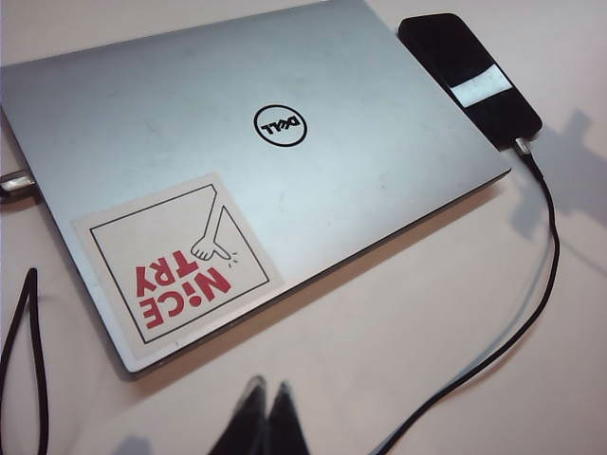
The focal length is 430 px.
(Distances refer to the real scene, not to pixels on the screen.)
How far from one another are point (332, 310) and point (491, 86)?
11.32 inches

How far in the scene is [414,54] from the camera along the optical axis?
427 mm

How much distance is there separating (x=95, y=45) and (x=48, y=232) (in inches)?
6.66

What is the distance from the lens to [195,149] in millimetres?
293

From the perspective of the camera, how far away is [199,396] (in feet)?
0.781

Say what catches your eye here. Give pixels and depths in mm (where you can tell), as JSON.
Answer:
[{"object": "phone", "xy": [470, 78], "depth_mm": 420}, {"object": "cable", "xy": [549, 284]}]

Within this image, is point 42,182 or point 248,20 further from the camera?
point 248,20

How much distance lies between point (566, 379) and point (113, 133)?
348 millimetres

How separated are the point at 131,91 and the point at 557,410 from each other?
0.360 meters

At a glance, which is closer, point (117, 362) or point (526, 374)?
point (117, 362)

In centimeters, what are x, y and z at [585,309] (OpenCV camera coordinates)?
(20.9, 6.2, 33.0)

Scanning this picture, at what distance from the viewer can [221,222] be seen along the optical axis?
27.1 cm

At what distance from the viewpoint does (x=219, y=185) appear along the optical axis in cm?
28.4

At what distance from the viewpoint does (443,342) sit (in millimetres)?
288

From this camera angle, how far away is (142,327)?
0.231 m

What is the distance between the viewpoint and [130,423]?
0.737ft

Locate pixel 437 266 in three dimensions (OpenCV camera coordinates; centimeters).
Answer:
(9.3, 2.8, 31.7)

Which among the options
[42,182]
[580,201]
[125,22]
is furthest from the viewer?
[580,201]
